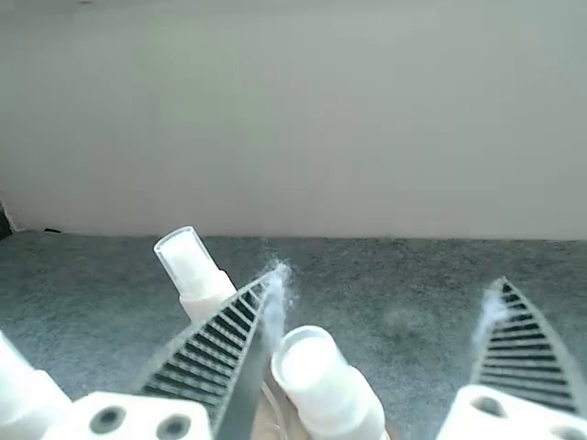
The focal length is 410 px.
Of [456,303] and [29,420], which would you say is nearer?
[29,420]

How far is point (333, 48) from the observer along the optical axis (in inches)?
12.86

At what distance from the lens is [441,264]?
357mm

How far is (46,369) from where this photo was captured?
0.313 metres

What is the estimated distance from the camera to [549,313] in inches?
11.66

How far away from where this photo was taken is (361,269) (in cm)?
36.7

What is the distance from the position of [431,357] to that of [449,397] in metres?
0.030

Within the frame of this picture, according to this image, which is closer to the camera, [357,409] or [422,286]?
[357,409]

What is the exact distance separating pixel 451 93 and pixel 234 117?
0.607 feet

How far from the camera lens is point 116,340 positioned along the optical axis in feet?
1.082

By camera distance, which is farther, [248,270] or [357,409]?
[248,270]

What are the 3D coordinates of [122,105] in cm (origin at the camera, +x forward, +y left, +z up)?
(39.3, 16.1, 10.8)

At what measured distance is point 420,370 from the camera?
0.886 feet

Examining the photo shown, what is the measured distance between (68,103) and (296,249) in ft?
0.867

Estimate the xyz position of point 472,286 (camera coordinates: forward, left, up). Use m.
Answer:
(0.331, -0.143, -0.053)

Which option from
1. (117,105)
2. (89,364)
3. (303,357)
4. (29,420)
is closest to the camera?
(303,357)

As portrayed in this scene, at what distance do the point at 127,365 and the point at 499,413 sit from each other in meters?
0.288

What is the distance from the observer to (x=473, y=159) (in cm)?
35.1

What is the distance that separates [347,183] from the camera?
0.387 meters

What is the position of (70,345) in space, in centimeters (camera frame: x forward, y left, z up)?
(33.2, 17.8, -10.1)

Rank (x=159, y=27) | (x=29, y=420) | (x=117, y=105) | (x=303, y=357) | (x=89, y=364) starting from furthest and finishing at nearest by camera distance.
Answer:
1. (x=117, y=105)
2. (x=159, y=27)
3. (x=89, y=364)
4. (x=29, y=420)
5. (x=303, y=357)

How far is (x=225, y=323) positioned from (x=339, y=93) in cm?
27.7
